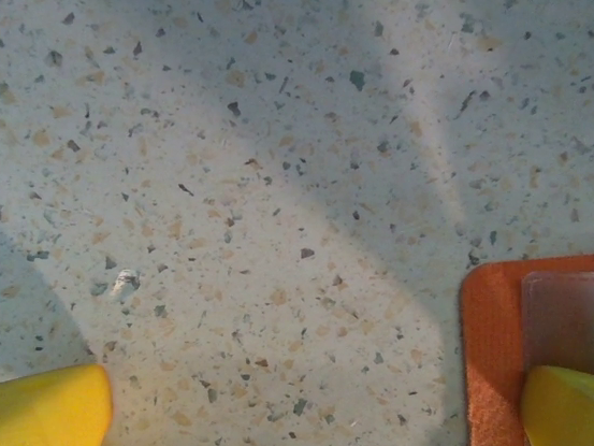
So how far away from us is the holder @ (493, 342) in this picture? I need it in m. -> It's roughly 0.092 m from the lens.
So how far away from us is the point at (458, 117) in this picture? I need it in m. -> It's roughly 0.092 m from the lens.
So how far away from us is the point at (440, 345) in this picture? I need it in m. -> It's roughly 0.093 m from the lens.
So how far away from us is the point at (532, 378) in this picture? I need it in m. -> It's roughly 0.088 m from the lens.
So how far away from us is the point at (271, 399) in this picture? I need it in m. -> It's roughly 0.094 m from the lens.
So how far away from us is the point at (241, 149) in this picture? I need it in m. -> It's roughly 0.094 m from the lens.
